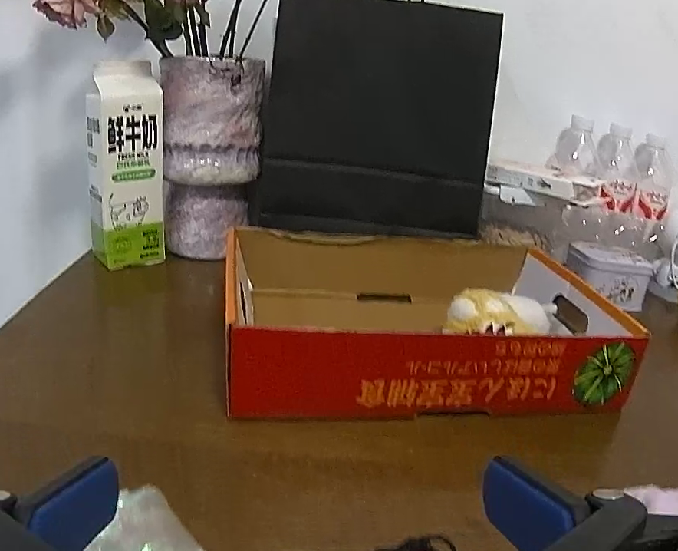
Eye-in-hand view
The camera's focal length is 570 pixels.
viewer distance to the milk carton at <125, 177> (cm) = 59.4
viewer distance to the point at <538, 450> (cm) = 37.5
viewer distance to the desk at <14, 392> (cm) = 36.9
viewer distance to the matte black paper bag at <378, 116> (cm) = 62.5
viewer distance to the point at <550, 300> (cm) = 56.4
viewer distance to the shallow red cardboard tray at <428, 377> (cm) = 38.5
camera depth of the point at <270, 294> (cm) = 58.2
